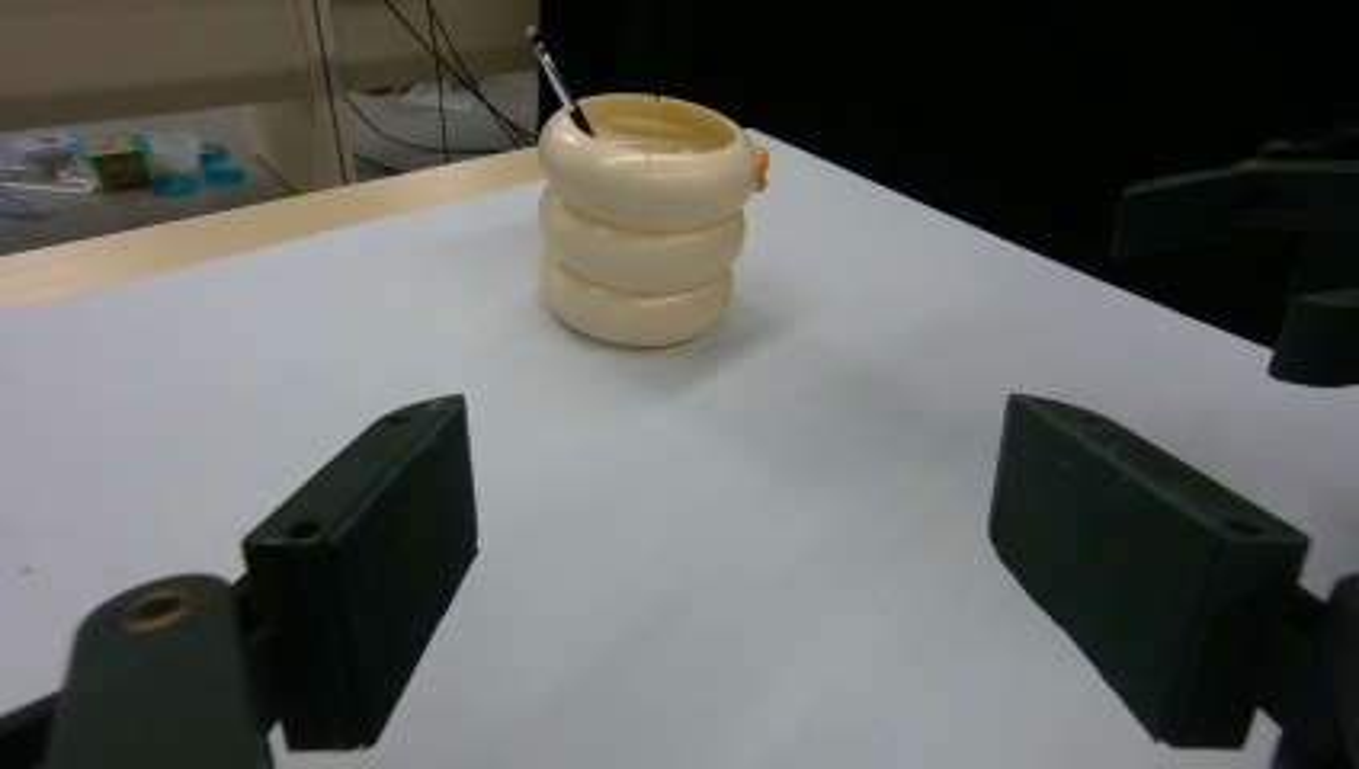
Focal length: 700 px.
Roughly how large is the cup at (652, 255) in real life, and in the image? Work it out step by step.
Real size ~ 13.1 cm
Edges: (652, 97), (652, 347)
Apparent size = 347 - 97 = 250 px
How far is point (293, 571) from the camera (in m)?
0.064
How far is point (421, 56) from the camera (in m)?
1.640
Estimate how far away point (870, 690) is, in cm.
22.6
